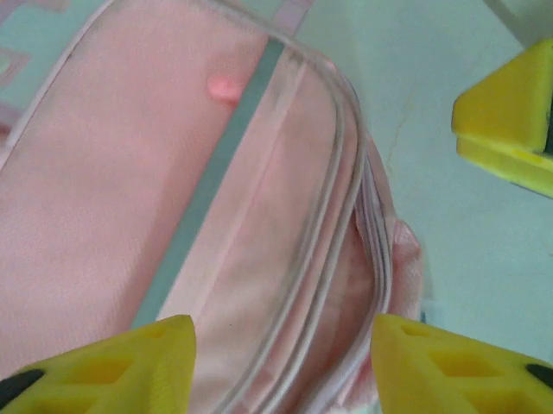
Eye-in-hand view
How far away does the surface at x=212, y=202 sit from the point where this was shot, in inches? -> Around 6.3 in.
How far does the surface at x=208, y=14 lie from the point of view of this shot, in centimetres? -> It's about 18.3 cm away.
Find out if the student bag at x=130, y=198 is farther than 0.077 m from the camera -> yep
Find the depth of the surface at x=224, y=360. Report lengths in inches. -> About 6.3 in.
